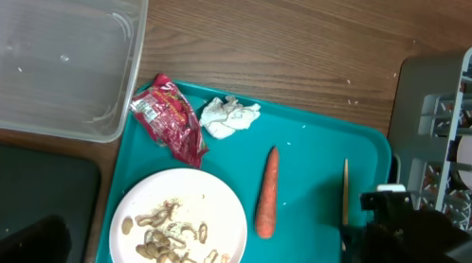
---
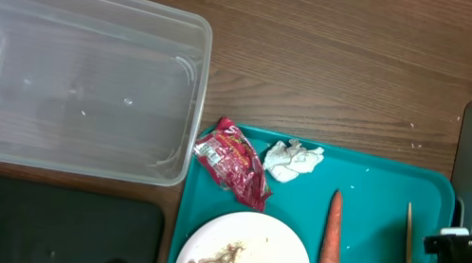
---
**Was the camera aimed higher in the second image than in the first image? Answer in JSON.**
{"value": "yes"}

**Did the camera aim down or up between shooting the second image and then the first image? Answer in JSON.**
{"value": "down"}

